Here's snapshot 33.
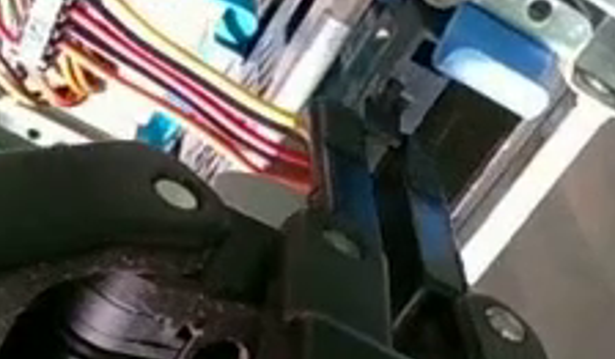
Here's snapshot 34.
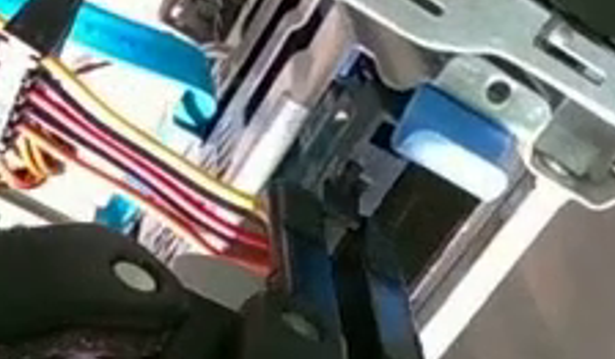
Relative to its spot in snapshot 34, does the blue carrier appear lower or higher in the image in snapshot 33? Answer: Higher.
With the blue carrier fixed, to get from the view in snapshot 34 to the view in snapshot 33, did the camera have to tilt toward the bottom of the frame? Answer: Yes.
